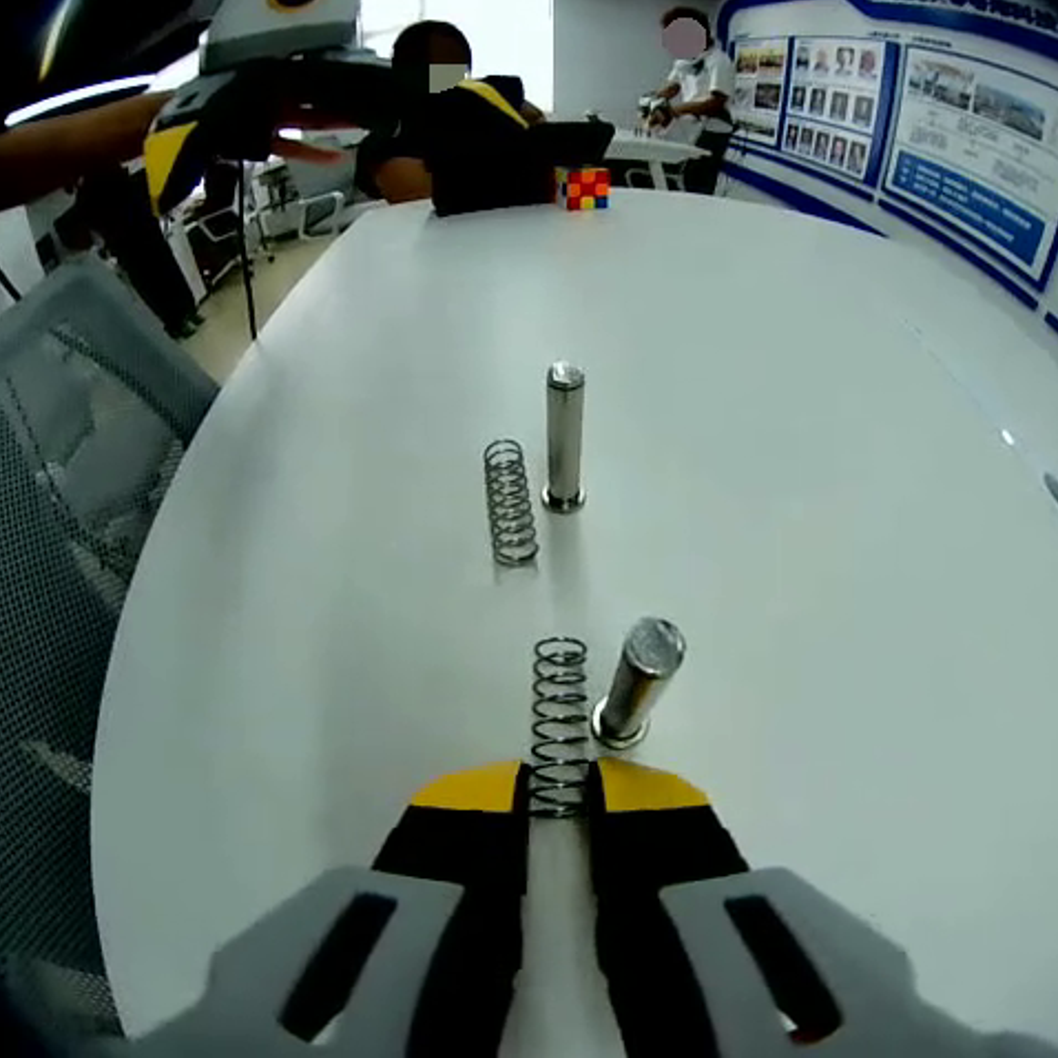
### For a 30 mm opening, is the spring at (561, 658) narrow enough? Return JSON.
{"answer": true}

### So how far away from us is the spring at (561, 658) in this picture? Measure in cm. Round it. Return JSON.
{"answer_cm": 14}

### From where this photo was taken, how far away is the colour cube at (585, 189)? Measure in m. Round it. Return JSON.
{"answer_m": 0.45}

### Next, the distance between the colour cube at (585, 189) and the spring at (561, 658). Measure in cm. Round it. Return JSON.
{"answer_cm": 56}

